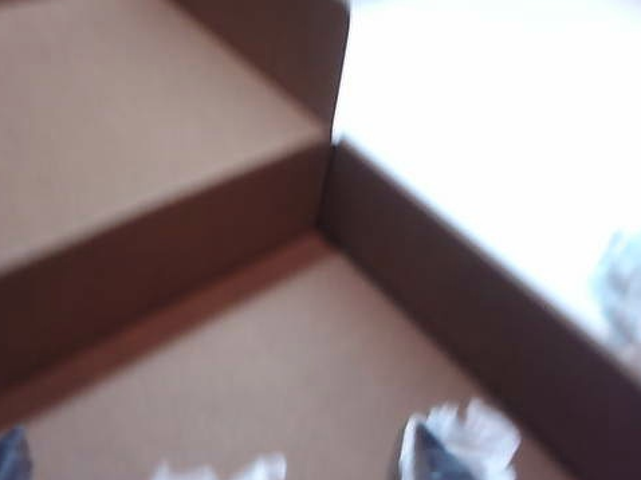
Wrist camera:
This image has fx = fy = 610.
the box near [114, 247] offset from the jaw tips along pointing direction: 133 millimeters
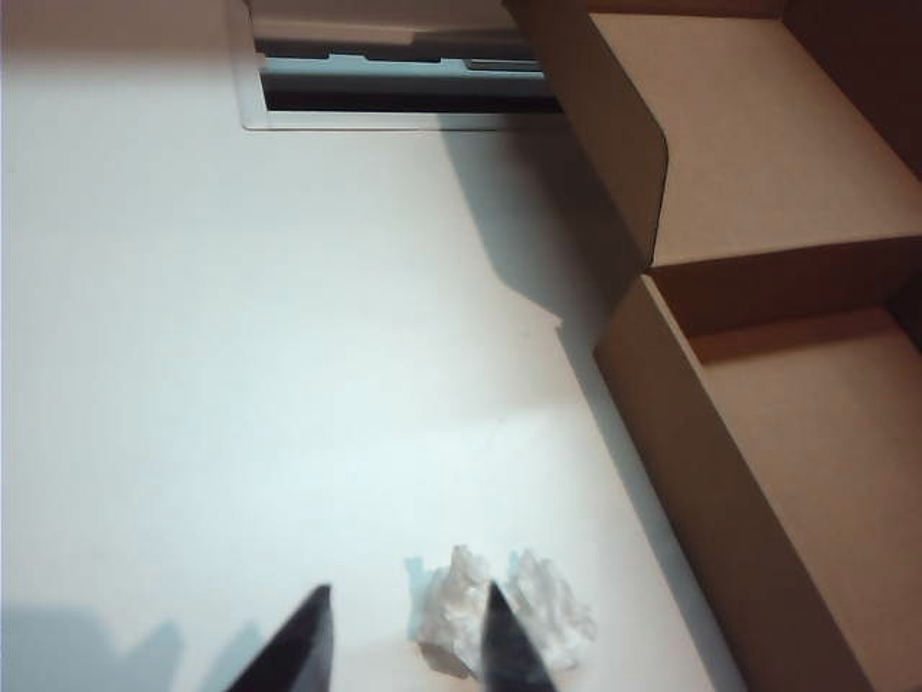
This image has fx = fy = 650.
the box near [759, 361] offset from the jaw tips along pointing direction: 228 millimeters
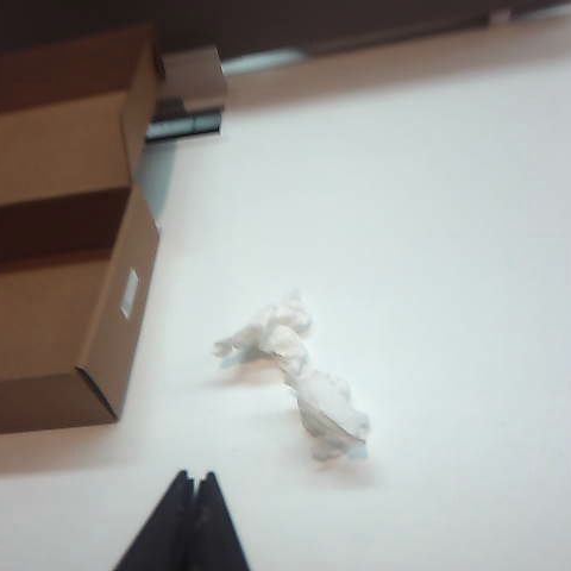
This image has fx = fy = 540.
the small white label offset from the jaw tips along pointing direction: 280 millimeters
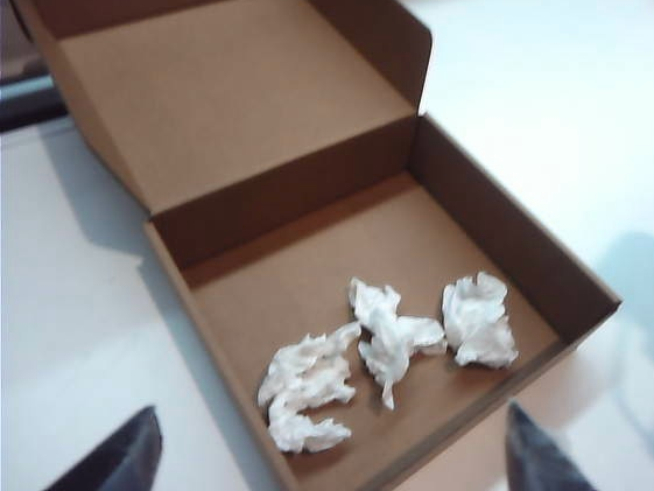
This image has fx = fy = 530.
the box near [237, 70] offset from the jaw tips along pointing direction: 317 millimeters
